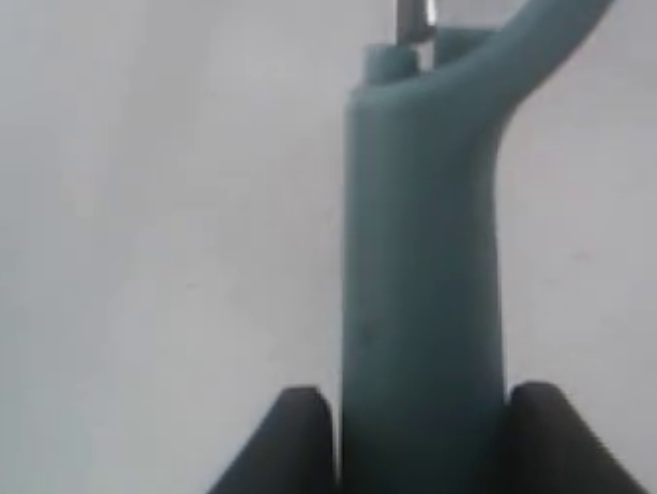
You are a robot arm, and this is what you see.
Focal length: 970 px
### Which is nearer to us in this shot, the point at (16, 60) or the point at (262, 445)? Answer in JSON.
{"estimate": "point at (262, 445)"}

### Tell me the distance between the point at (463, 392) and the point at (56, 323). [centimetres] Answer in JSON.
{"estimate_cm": 19}

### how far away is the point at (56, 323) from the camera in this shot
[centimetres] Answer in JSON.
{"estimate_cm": 28}

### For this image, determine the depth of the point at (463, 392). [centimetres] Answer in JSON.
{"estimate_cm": 11}

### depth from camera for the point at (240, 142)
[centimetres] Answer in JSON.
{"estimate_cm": 25}

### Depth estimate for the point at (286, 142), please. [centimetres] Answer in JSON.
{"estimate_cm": 25}

